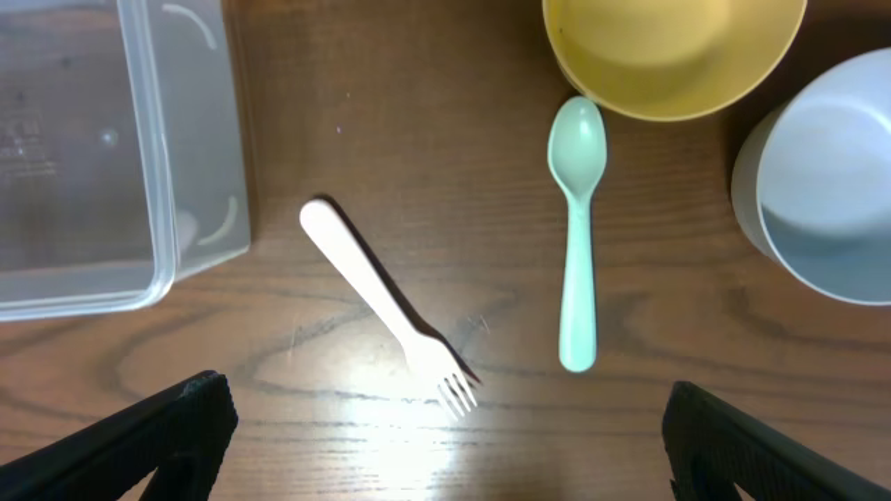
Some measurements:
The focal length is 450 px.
**Is the yellow bowl located at x=668, y=49 left or right of the gripper, and by how much? Say it as you would aloud.**
thirteen centimetres to the right

**Are the jaws nearer the pale white bowl located at x=822, y=183 or the white fork located at x=383, y=298?**
the white fork

**Which way to the mint green spoon located at x=578, y=230 from the tool tip, left or right?**
right

**How far forward is the mint green spoon located at x=578, y=230, measured from the fingertips along where the gripper points? Say it as you would aloud.**
seventeen centimetres

